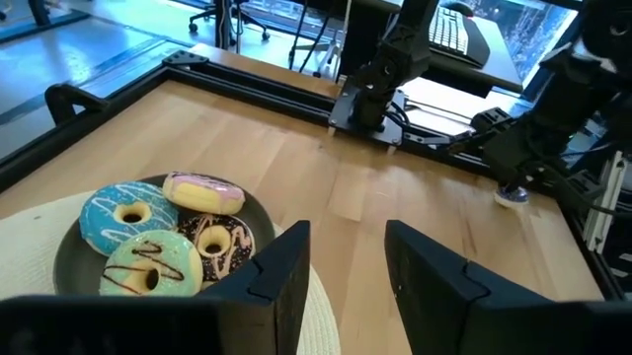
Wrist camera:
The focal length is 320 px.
### The dark brown donut at pixel (218, 233) should sit in the middle of the final image. Trimming is not allowed, only adding canvas: which side, left or right?
Left

### Would the dark brown donut at pixel (218, 233) survive a crop that discards the right half of the image?
Yes

